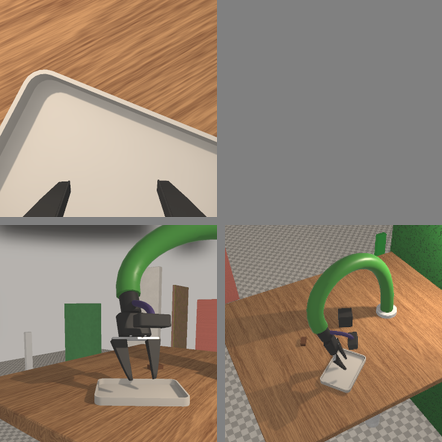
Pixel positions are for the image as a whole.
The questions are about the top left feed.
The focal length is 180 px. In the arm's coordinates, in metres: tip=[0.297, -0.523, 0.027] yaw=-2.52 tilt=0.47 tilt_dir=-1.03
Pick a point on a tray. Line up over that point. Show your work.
Tray: pixel (104, 158)
Where the gripper would land: (112, 175)
Offset right in the picture ≈ -0.005 m
Offset up in the picture ≈ 0.011 m
Picture right, in the arm's axes = (cos(yaw), sin(yaw)) = (cos(-2.52), sin(-2.52)) = (-0.813, -0.582)
Picture up, in the arm's axes = (-sin(yaw), cos(yaw)) = (0.582, -0.813)
Move = offset right × picture right + offset up × picture up = -0.005 × (-0.813, -0.582) + 0.011 × (0.582, -0.813) = (0.010, -0.006) m
Goal = tip + move = (0.297, -0.523) + (0.010, -0.006) = (0.307, -0.529) m
Length of the move = √(0.010² + (-0.006)²) = 0.012 m
Lined up before the move (within 0.02 m)? 0.012 < 0.02, so yes
